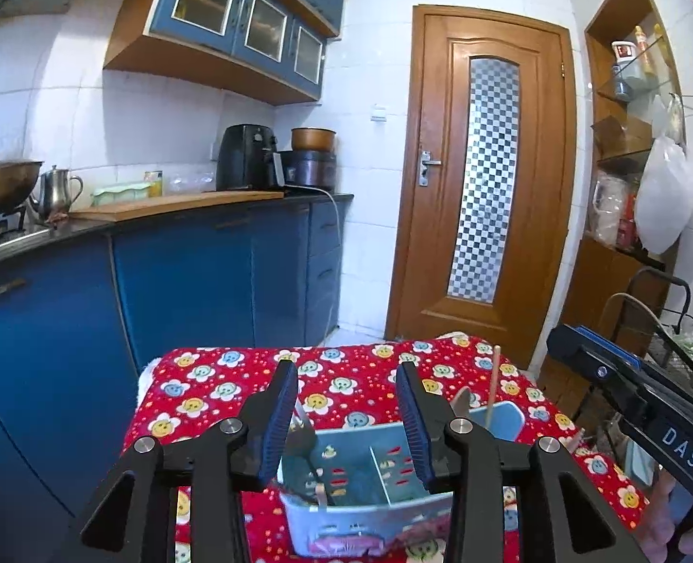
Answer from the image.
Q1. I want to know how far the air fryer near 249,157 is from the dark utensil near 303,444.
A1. About 3.7 feet

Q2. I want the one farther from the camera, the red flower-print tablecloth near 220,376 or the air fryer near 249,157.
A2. The air fryer

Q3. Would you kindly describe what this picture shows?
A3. A two-jawed black gripper is held over a light blue utensil holder on a table with a red floral cloth, in a kitchen with blue cabinets, white tiled walls, a brown door and open shelves.

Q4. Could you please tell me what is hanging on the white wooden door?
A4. The door is actually brown rather than white, and I don't see anything hanging on it.

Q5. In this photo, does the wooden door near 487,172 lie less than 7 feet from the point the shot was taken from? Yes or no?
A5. Yes

